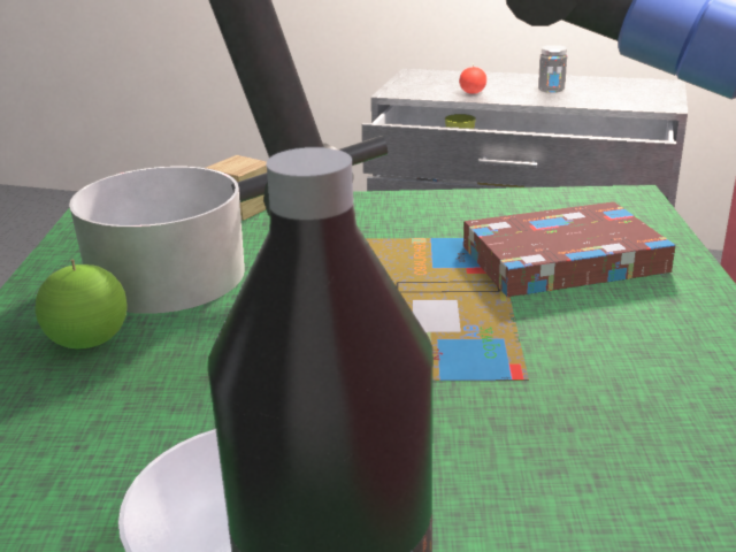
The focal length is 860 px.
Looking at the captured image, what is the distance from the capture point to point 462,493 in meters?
0.604

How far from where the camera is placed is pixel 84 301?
75.5cm

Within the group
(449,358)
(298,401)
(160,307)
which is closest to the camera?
(298,401)

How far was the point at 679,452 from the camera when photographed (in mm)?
638

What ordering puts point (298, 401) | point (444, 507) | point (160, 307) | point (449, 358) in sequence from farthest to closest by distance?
point (160, 307) → point (449, 358) → point (444, 507) → point (298, 401)

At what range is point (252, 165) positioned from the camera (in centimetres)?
106.7

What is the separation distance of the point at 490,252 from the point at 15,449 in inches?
19.05

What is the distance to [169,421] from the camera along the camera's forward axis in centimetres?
69.0

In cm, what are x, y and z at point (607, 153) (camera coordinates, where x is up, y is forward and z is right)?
(27.5, 192.7, 53.8)

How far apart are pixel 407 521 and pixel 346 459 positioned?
4.9 cm

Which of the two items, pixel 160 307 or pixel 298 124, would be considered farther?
pixel 160 307

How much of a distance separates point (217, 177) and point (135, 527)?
0.484 metres

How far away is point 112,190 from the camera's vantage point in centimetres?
93.9

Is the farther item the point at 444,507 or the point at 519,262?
the point at 519,262

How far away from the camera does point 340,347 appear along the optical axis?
29.9 centimetres

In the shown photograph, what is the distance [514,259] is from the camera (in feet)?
2.835

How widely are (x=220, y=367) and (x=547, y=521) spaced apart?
13.39 inches

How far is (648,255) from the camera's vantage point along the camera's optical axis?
881mm

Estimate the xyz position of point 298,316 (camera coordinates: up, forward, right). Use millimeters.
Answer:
(-14, 298, -24)

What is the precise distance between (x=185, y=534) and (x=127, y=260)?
33.9 centimetres

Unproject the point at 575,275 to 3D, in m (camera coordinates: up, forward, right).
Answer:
(0.001, 0.869, 0.210)

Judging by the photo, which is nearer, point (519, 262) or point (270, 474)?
point (270, 474)

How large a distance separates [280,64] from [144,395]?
0.305m
